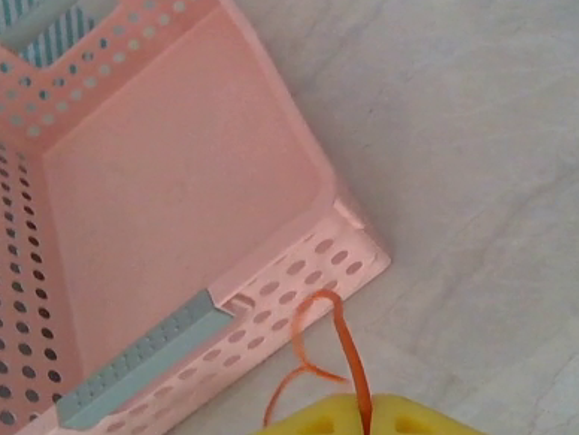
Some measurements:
Input: What is the depth value of the spot at pixel [348, 75]? Reply in plain English.
Output: Maybe 35.0cm.
Input: distance camera the spot at pixel [135, 57]
Reply in plain English.
Output: 45.1cm.
Input: For this image, is the camera closer to the spot at pixel [432, 91] or not, when compared with the spot at pixel [21, 233]? Answer yes or no.
Output: yes
Input: What's the depth of the spot at pixel [515, 308] in this frame? Reply in plain English.
Output: About 24.3cm.
Input: What distance separates the spot at pixel [142, 84] from the camera? Reply in plain English.
Output: It's 45.2cm away.
